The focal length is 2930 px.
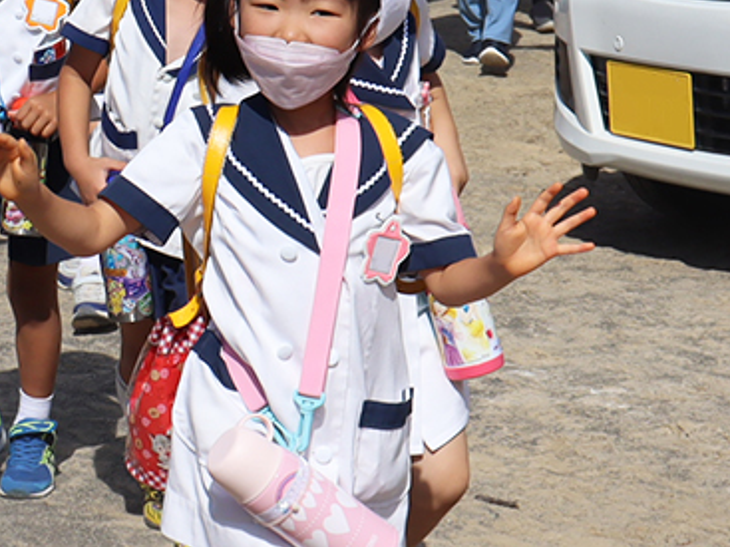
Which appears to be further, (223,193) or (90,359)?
(90,359)

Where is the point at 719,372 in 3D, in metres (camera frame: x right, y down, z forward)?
(1.02, 0.29, 8.46)

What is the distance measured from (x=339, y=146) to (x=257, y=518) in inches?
26.1

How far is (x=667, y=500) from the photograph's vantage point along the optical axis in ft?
23.3

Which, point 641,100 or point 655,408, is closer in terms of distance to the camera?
point 655,408

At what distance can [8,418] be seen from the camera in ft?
26.3

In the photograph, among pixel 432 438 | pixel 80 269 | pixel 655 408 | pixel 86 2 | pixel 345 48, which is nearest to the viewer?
pixel 345 48

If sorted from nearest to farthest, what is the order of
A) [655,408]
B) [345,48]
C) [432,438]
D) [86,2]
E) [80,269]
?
[345,48], [432,438], [86,2], [655,408], [80,269]

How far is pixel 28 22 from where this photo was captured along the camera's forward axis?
273 inches

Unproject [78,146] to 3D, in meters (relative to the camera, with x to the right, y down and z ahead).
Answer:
(-0.63, -0.28, 6.41)

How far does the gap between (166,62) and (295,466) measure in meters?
2.05

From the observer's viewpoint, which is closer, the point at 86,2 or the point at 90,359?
the point at 86,2

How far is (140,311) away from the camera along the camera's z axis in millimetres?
6970

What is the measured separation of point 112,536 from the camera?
6837 millimetres

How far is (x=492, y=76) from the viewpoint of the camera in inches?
606

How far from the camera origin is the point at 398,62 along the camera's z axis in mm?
5784

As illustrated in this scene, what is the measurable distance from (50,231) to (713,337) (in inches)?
183

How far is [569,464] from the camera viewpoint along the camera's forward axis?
745 cm

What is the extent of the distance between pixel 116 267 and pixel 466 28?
434 inches

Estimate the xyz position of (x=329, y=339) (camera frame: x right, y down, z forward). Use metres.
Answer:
(-0.06, 0.10, 4.55)

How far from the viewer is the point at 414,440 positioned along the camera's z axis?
548cm

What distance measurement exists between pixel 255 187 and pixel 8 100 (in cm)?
239

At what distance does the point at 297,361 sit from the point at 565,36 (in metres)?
5.93
